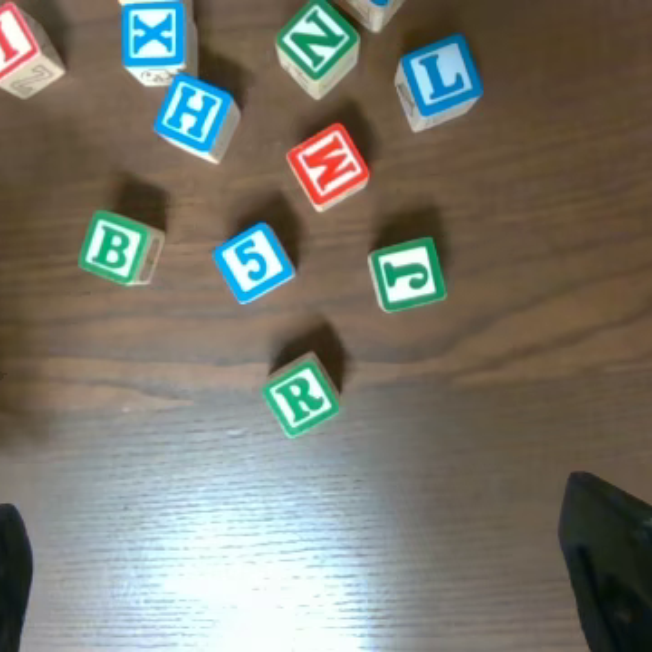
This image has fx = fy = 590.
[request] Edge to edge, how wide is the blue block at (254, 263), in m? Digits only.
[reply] 0.032
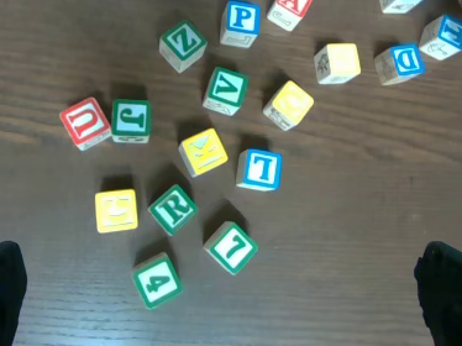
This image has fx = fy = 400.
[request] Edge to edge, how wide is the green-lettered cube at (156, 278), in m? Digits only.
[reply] 0.029
